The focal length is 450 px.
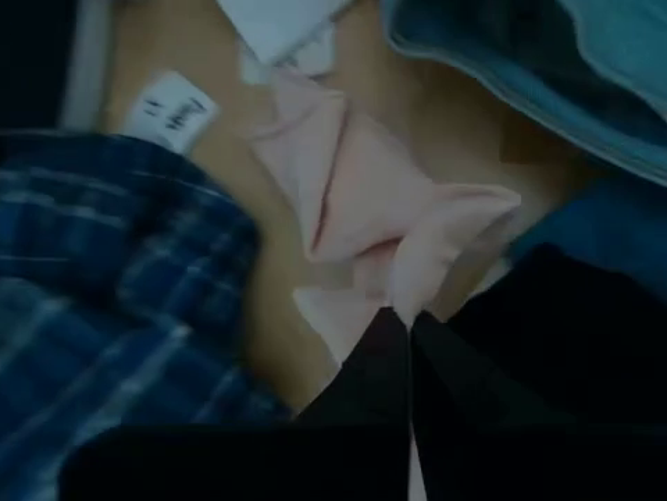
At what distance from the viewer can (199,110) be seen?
237 mm

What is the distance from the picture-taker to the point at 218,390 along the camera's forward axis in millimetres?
186

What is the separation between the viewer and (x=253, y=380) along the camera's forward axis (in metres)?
0.197

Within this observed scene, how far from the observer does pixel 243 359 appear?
0.736 ft

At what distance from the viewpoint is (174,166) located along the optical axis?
23.2 cm

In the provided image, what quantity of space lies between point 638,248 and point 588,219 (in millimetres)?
21

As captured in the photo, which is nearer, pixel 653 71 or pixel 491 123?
pixel 653 71

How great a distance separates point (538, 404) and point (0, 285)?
191 mm

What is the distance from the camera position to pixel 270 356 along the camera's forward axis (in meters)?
0.221

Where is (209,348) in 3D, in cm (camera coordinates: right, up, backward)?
(-5.1, -4.0, -18.9)

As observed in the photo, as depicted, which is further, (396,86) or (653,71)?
(396,86)

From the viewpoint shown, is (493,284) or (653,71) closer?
(653,71)

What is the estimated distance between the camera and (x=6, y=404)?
17.8 cm

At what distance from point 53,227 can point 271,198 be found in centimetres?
9.3

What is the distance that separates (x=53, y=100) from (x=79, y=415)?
0.146m

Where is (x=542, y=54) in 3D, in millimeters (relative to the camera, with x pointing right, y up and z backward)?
(73, 68, -151)

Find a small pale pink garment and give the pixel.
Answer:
(366, 209)

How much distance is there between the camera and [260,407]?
0.193 m
